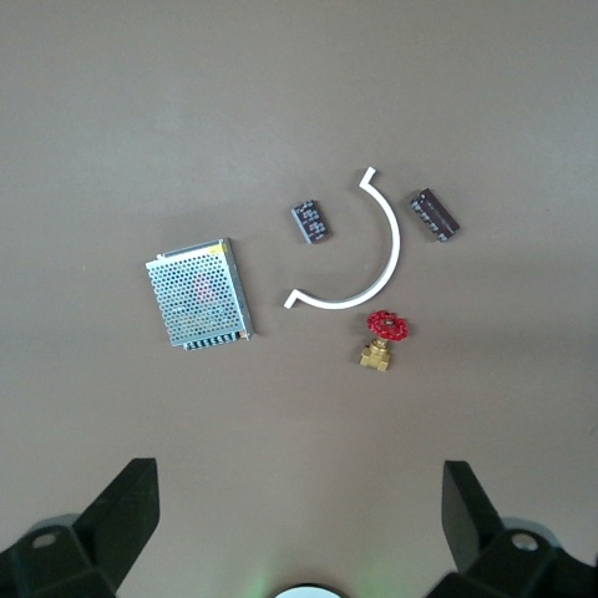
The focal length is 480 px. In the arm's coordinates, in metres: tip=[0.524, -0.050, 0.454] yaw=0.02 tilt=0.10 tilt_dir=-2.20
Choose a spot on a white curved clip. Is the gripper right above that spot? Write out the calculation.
White curved clip: at (353, 302)
Spot straight below the gripper: (343, 292)
Offset right in the image ≈ 0.012 m
Offset up in the image ≈ -0.008 m
Image right, in the arm's axes = (cos(yaw), sin(yaw)) = (cos(0.02), sin(0.02)) = (1.000, 0.020)
Image up, in the arm's axes = (-sin(yaw), cos(yaw)) = (-0.020, 1.000)
Move = offset right * image right + offset up * image up = 0.012 * (1.000, 0.020) + (-0.008) * (-0.020, 1.000) = (0.012, -0.008) m
New position = tip + move = (0.524, -0.050) + (0.012, -0.008) = (0.536, -0.058) m
Distance to move = sqrt(0.012^2 + (-0.008)^2) = 0.014 m
Lined up (within 0.02 m)? 0.014 < 0.02, so yes
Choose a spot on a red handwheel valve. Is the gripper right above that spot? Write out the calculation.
Red handwheel valve: at (385, 324)
Spot straight below the gripper: (343, 292)
Offset right in the image ≈ 0.051 m
Offset up in the image ≈ -0.035 m
Image right, in the arm's axes = (cos(yaw), sin(yaw)) = (cos(0.02), sin(0.02)) = (1.000, 0.020)
Image up, in the arm's axes = (-sin(yaw), cos(yaw)) = (-0.020, 1.000)
Move = offset right * image right + offset up * image up = 0.051 * (1.000, 0.020) + (-0.035) * (-0.020, 1.000) = (0.052, -0.034) m
New position = tip + move = (0.524, -0.050) + (0.052, -0.034) = (0.576, -0.084) m
Distance to move = sqrt(0.052^2 + (-0.034)^2) = 0.062 m
Lined up (within 0.02 m)? 0.062 >= 0.02, so no
